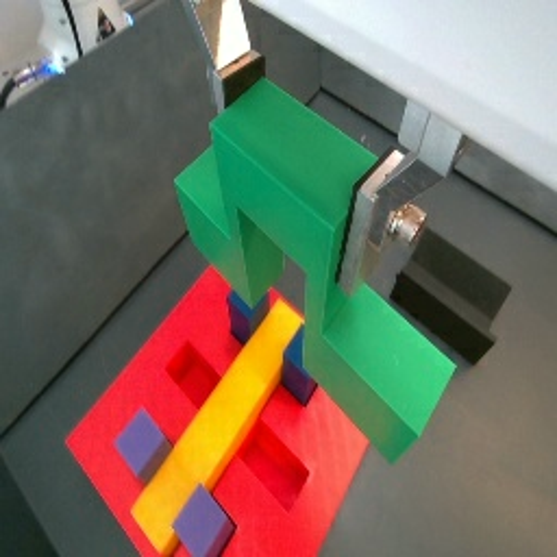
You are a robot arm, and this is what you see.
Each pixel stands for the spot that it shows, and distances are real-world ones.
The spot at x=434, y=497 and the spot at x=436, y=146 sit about 35.4 cm from each other.
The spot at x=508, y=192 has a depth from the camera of 52.8 cm.
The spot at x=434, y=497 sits 35.7 cm from the camera.
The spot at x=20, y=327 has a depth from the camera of 38.4 cm.
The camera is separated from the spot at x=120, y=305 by 45.4 cm.
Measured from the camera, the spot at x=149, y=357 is 36.3 cm away.
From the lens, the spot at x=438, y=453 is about 37.6 cm away.
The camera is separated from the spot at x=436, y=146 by 9.2 cm.
